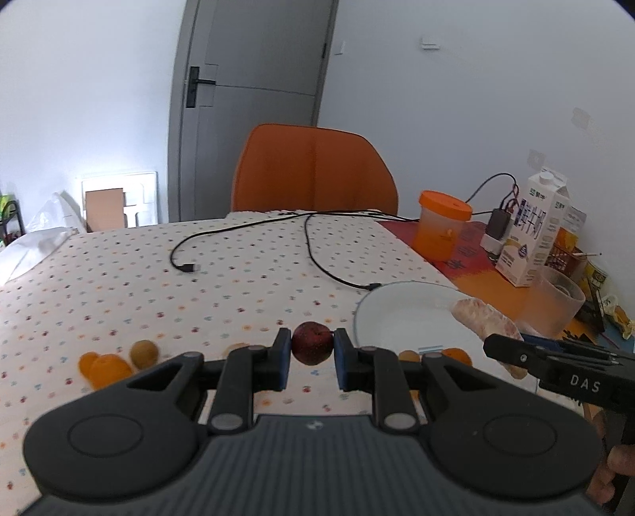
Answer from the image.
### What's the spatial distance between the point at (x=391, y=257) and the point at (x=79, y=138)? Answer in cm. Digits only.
166.5

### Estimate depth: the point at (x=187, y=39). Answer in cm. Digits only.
110.0

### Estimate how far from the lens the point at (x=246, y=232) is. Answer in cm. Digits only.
48.5

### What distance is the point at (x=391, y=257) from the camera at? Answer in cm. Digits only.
48.6

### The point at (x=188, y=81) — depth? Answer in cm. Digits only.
124.2

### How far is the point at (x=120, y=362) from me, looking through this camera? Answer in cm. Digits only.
18.7

